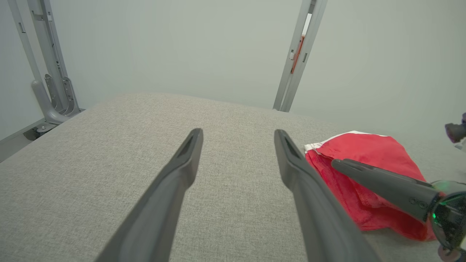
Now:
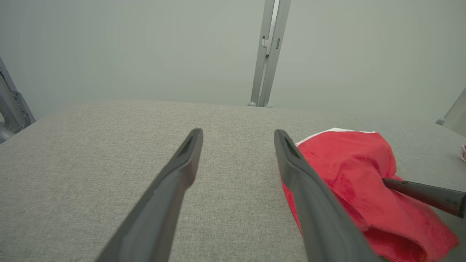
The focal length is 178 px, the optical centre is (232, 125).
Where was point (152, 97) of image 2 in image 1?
[184, 95]
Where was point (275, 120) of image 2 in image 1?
[301, 124]
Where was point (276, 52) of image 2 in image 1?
[302, 65]
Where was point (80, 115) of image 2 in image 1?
[137, 101]
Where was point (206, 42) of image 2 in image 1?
[240, 51]
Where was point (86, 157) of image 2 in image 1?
[150, 132]
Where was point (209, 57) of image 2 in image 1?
[241, 64]
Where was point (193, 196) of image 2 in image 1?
[238, 170]
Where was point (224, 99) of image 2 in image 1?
[249, 104]
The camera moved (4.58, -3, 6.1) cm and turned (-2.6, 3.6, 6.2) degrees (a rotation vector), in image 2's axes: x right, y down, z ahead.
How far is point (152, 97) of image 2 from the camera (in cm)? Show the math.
Match in image 1: (184, 95)
Lens distortion: small
With the camera's turn undone = (184, 95) rotated by (2.6, -3.6, -6.2) degrees = (168, 92)
Shift in x = 168 − 152 = 16 px
Pixels from centre = 168 − 232 = -64 px
Depth = (focal length × move right − pixels from centre × move ahead) ÷ shift = (178 × 4.58 − (-64) × 6.1) ÷ 16 = (815.24 − (-390.4)) ÷ 16 = 1205.64 ÷ 16 = 75.4 cm
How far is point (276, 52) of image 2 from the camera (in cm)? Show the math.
Match in image 1: (302, 65)
Lens distortion: small
With the camera's turn undone = (302, 65) rotated by (2.6, -3.6, -6.2) degrees = (283, 51)
Shift in x = 283 − 276 = 7 px, too small to triangulate
Depth ≈ 65.9 cm
